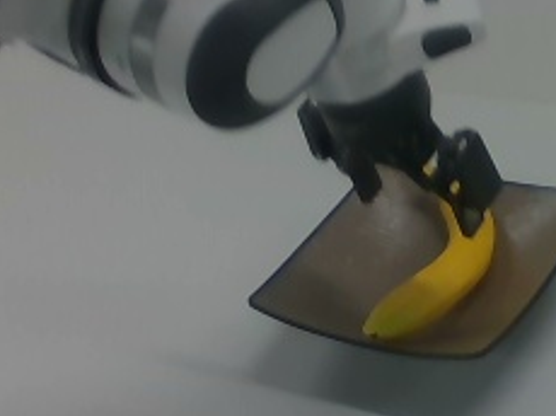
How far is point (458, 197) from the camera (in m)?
1.01
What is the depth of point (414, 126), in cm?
96.8
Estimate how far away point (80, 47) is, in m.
0.84
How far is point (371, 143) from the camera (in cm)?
96.3
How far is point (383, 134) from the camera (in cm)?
95.7
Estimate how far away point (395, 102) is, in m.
0.94
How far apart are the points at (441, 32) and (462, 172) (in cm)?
10.7
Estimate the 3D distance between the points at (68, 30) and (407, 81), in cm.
21.6
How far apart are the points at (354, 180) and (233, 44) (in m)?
0.29
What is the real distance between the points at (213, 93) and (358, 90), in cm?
13.6
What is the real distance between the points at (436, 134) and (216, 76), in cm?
22.5
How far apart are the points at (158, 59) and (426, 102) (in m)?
0.22
